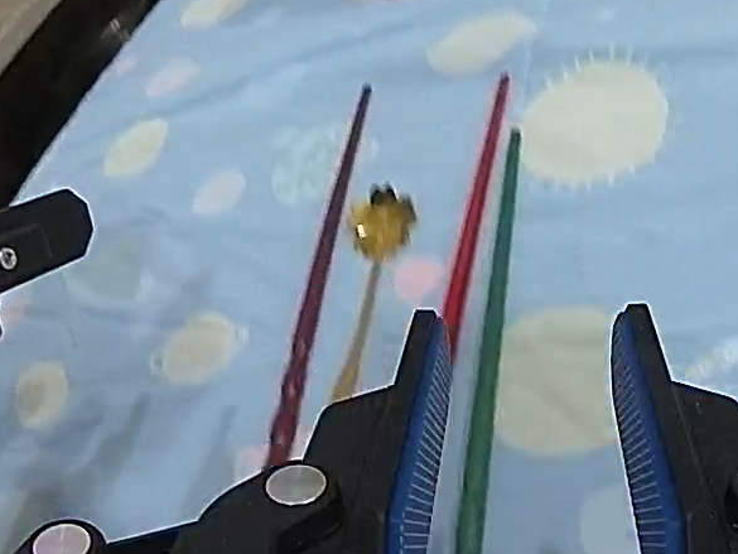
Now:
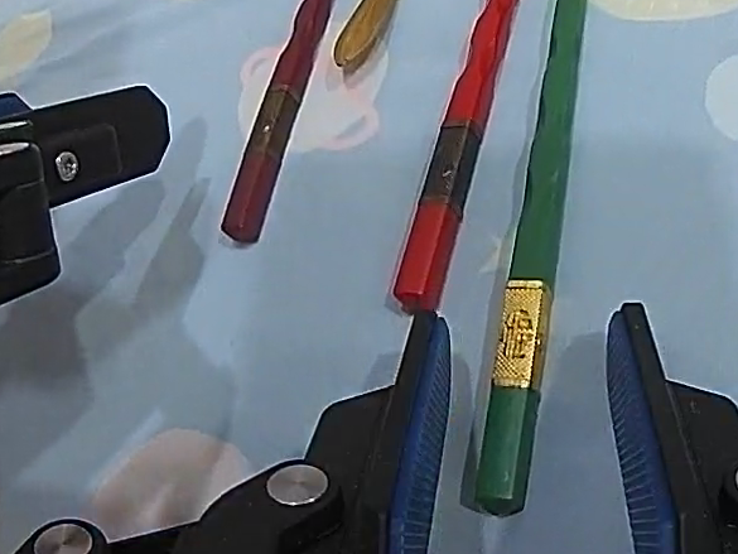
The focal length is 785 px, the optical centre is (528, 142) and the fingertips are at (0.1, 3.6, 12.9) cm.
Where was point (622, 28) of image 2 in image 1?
[520, 462]
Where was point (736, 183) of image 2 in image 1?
out of view
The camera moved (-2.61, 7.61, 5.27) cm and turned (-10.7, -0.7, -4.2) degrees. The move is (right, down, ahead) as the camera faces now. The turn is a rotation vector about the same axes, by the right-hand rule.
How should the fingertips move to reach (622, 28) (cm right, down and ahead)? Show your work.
Same point in image 1: (520, 462)
Lens distortion: too large to triangulate
Estimated depth ≈ 17.3 cm
Right of the camera = (x - centre x) * depth / focal length = (622 - 528) * 17.3 / 785 = 2.1 cm
Down from the camera = (y - centre y) * depth / focal length = (28 - 142) * 17.3 / 785 = -2.5 cm
From the fingertips = (right, down, depth) - fingertips = (2.1, -2.5, 17.3) - (0.1, 3.6, 12.9) = (2.0, -6.1, 4.4) cm
Is that point where the fingertips would close? no
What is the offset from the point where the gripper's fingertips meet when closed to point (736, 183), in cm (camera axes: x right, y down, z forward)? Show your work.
Same point in image 1: out of view, so can't triangulate
Estimated depth ≈ 14.3 cm
Right of the camera = (x - centre x) * depth / focal length = (736 - 528) * 14.3 / 785 = 3.8 cm
Down from the camera = (y - centre y) * depth / focal length = (183 - 142) * 14.3 / 785 = 0.7 cm
From the fingertips = (right, down, depth) - fingertips = (3.8, 0.7, 14.3) - (0.1, 3.6, 12.9) = (3.7, -2.9, 1.4) cm
Is that point where the fingertips would close? no
